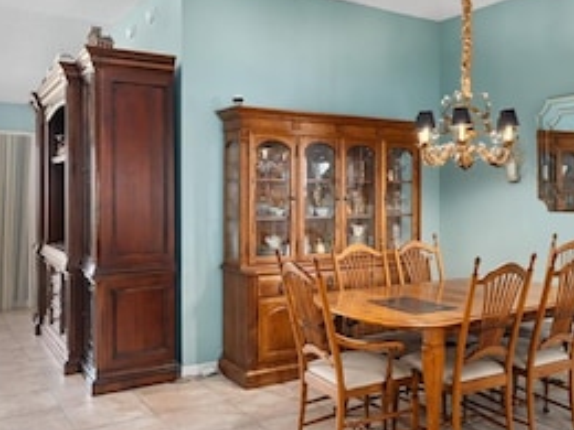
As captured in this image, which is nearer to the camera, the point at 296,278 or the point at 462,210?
the point at 296,278

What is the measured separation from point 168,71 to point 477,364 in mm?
2949

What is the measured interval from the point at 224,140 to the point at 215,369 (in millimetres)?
1709

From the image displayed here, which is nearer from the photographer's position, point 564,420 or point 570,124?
point 564,420

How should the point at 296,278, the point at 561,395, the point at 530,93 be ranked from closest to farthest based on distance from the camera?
1. the point at 296,278
2. the point at 561,395
3. the point at 530,93

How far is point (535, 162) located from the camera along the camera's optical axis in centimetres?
478

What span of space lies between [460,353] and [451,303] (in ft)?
1.47

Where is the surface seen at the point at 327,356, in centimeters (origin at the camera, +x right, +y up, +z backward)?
(22, -72, -322)

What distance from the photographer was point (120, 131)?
177 inches

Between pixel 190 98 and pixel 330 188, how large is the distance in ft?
4.05

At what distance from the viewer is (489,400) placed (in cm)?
389

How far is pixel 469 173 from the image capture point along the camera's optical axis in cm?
536

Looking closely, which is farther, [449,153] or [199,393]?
[199,393]

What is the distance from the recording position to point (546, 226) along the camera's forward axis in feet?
15.4

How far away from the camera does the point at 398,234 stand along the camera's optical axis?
17.3ft

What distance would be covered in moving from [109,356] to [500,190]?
326 cm

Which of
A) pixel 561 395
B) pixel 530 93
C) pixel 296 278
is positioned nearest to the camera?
pixel 296 278

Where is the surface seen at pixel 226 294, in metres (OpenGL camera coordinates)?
(-0.42, -0.58, -4.73)

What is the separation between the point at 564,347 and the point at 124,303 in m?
2.91

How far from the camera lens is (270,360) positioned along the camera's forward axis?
447cm

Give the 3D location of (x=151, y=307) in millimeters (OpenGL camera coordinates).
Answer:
(-929, -650, -4595)

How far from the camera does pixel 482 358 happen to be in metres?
3.21

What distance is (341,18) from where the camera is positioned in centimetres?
519
